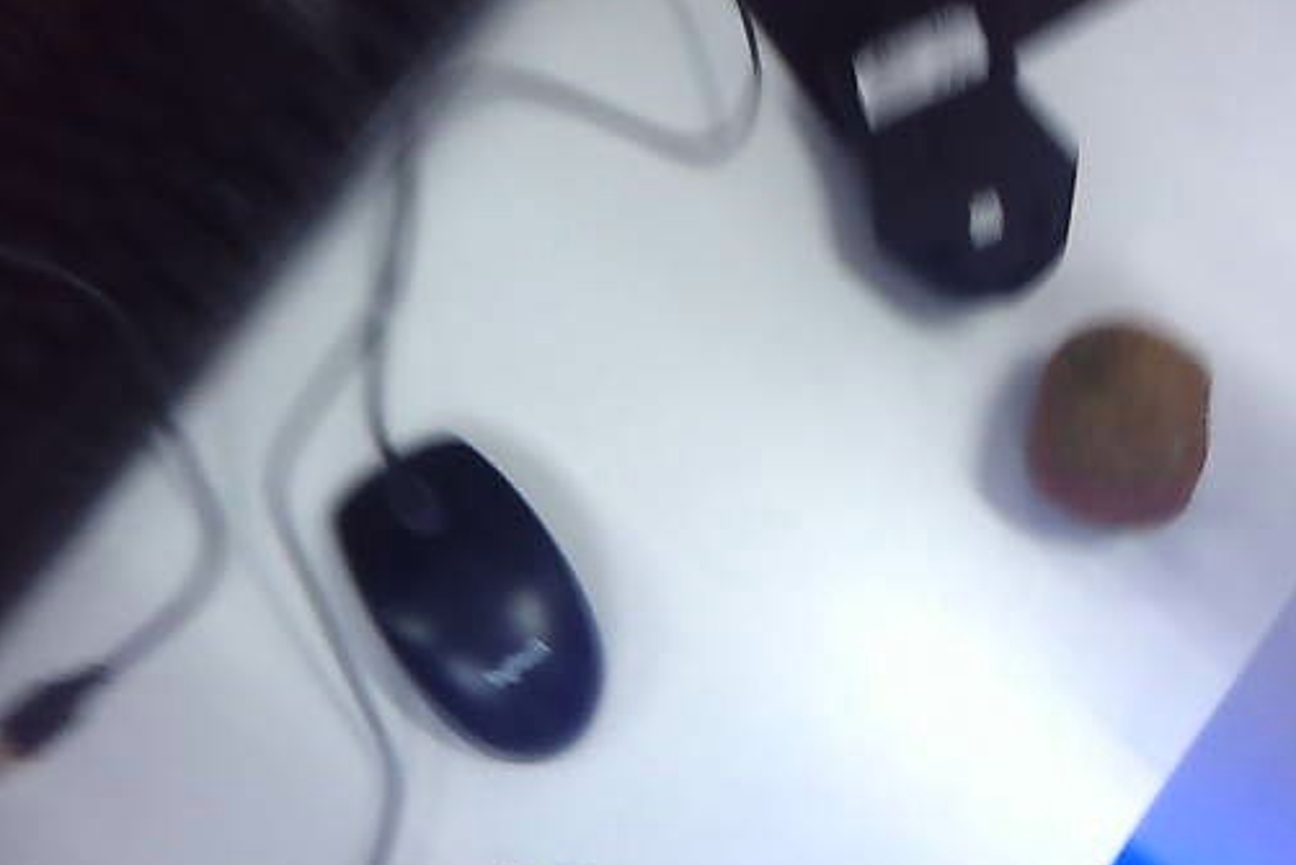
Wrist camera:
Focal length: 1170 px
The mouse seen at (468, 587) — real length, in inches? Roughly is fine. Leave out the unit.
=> 4
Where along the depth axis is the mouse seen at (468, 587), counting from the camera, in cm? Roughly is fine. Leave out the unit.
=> 36
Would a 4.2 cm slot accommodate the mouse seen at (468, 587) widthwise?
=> no
